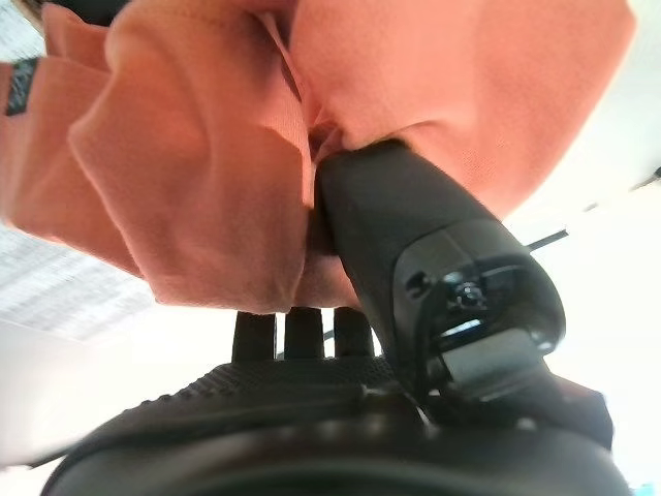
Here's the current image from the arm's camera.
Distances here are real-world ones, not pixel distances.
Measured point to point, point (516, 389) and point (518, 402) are 0.2cm apart.
